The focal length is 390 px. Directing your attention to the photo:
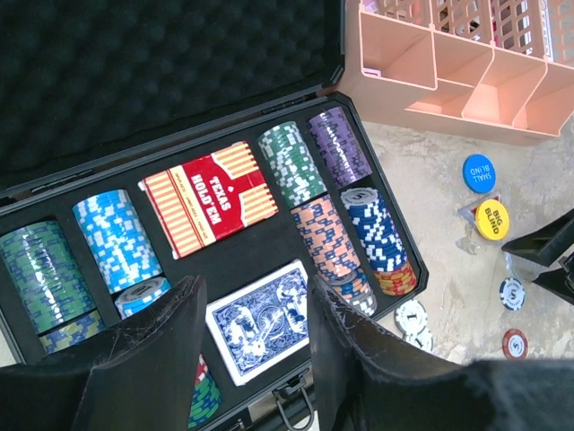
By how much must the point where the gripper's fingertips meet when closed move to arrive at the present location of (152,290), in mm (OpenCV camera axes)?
(-84, 27, 123)

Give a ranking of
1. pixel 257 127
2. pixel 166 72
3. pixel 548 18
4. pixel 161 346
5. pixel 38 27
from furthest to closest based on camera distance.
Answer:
pixel 548 18 > pixel 257 127 > pixel 166 72 > pixel 38 27 > pixel 161 346

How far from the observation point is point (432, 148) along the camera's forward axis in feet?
1.549

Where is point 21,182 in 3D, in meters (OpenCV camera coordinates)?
(-0.182, -0.022, 0.256)

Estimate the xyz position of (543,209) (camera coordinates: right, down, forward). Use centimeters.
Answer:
(35.0, -0.8, 53.0)

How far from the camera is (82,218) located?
0.863 feet

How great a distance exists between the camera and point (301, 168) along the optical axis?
12.71 inches

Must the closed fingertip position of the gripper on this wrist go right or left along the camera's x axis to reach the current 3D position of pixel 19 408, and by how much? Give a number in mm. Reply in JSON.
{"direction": "left", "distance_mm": 19}

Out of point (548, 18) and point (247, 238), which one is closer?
point (247, 238)

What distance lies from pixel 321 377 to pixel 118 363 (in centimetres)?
5.7

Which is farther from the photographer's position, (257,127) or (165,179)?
(257,127)

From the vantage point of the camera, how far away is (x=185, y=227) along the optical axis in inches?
11.35

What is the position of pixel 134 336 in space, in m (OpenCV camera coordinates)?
(-0.034, 0.027, 0.084)

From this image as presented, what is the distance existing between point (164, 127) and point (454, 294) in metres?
0.365

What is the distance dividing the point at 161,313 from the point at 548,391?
0.088 meters

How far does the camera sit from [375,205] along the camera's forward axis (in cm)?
35.1

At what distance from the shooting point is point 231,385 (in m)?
0.291

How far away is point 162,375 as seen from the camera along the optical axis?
88mm

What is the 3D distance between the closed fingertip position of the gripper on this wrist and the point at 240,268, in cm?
16.3

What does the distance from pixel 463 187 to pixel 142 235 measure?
386 millimetres

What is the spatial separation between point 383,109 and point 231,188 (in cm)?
19.8

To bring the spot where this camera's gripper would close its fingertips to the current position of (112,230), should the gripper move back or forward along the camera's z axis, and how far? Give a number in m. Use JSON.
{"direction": "forward", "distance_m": 0.115}

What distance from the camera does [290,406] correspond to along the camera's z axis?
1.109 feet

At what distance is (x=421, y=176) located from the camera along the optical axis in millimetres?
459

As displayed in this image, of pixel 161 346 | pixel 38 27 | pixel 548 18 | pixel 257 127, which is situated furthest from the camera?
pixel 548 18

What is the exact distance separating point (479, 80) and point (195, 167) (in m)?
0.322
